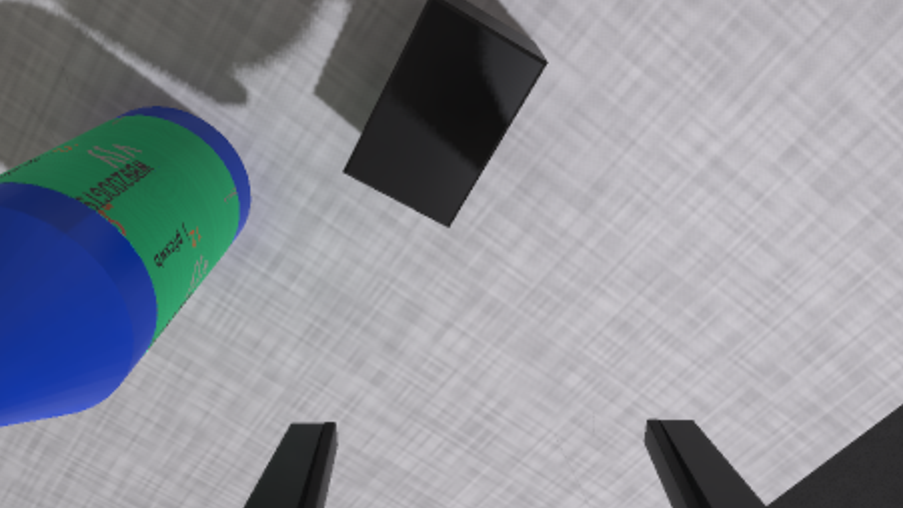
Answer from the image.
Prompt: how far to the bottle from gripper tips in each direction
Give it in metres. Number only. Positive means right and down and forward.
Response: (-0.102, -0.024, 0.017)

Prompt: Is the gripper's aim off the block by no more than 0.03 m? True or false?
Response: False

Prompt: How far forward along the gripper's axis does the block sit relative to the gripper's fingertips? Give it in metres. Number only.
Response: 0.083

